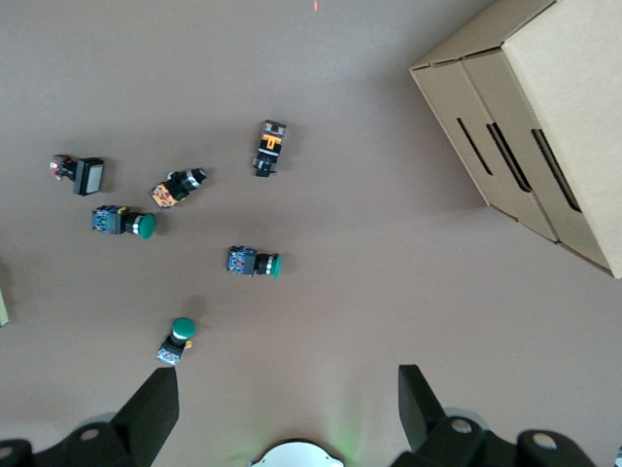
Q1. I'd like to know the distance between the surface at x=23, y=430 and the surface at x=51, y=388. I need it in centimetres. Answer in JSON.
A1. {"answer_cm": 11.6}

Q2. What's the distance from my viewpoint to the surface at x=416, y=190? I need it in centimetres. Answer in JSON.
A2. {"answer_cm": 56.8}

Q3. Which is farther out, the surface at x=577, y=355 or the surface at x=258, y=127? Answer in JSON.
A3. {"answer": "surface at x=577, y=355"}

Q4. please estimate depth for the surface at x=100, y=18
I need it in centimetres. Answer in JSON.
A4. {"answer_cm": 47.3}

